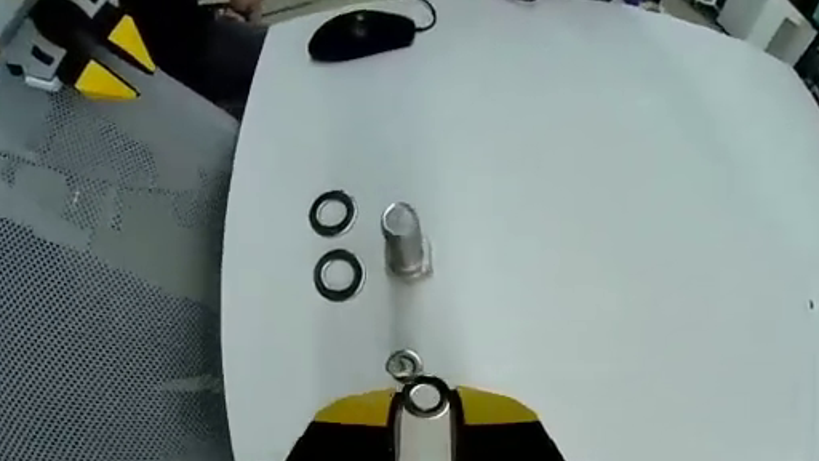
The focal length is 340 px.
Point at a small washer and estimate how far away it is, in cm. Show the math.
Pixel: (333, 196)
Endpoints: (315, 230), (349, 196)
Apparent span = sqrt((349 - 315)^2 + (230 - 196)^2) = 48 px
Actual span ≈ 3.5 cm
Depth = focal length * actual span / apparent span = 340 * 3.5 / 48 = 24.8 cm
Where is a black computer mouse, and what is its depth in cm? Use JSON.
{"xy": [357, 34], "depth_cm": 28.7}
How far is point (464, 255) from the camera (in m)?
0.221
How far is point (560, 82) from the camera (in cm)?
27.2
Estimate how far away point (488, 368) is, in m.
0.194
